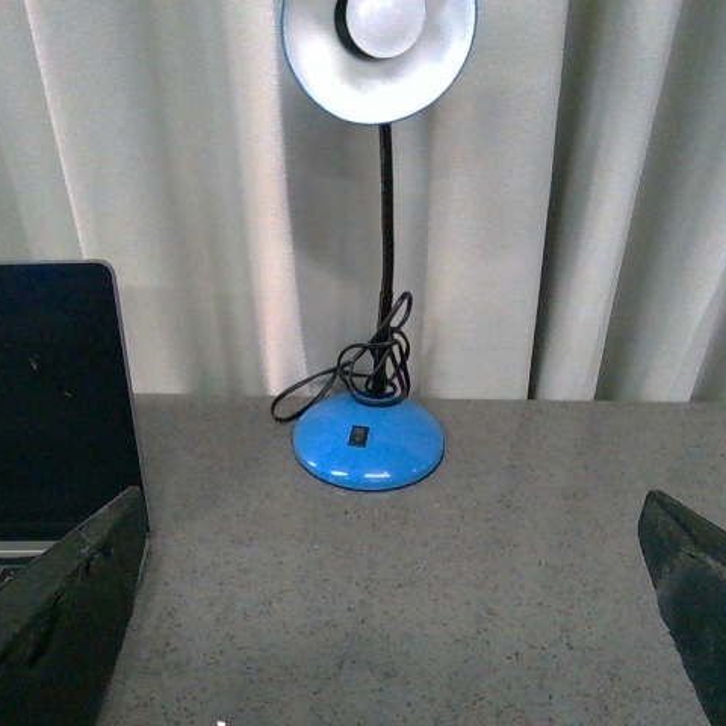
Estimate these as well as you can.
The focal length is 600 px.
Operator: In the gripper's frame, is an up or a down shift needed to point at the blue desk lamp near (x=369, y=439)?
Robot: Down.
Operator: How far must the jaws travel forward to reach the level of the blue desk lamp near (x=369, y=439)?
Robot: 349 mm.
